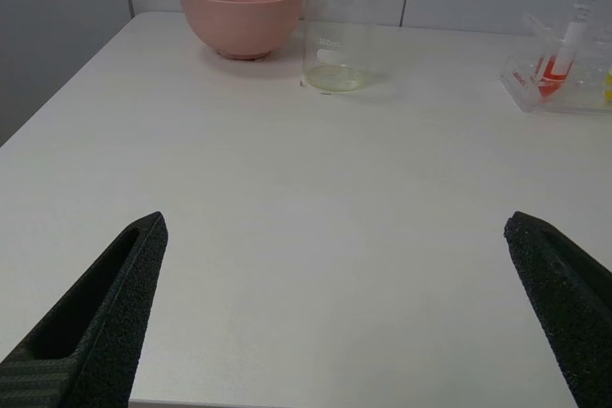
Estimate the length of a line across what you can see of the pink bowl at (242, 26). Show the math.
Real size ≈ 11.9 cm
Edges: (192, 30), (295, 30)
Apparent size = 295 − 192 = 103 px
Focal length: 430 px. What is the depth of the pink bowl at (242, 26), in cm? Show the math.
Distance from the camera = focal length × real size / apparent size = 430 × 11.9 / 103 = 49.7 cm
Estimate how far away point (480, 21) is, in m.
0.634
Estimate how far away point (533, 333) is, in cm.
25.5
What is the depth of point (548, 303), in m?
0.099
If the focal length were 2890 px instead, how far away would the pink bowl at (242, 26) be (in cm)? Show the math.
Distance from the camera = focal length × real size / apparent size = 2890 × 11.9 / 103 = 333.9 cm
